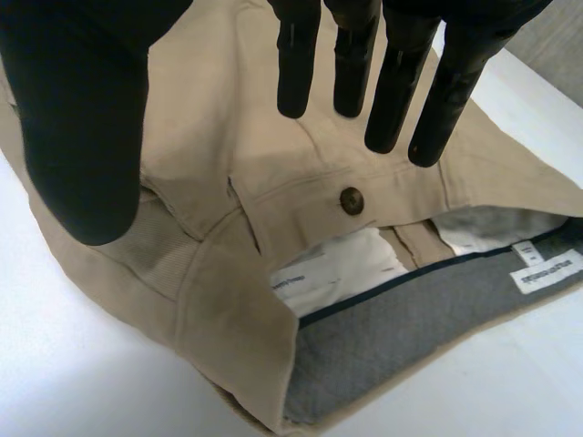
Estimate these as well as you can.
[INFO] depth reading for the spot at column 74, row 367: 14.6 cm
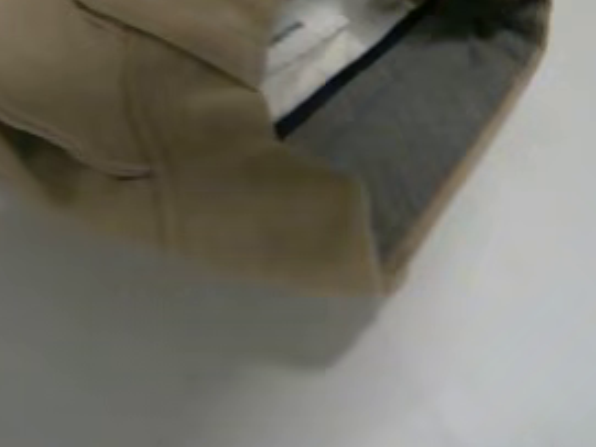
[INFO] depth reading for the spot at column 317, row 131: 24.8 cm
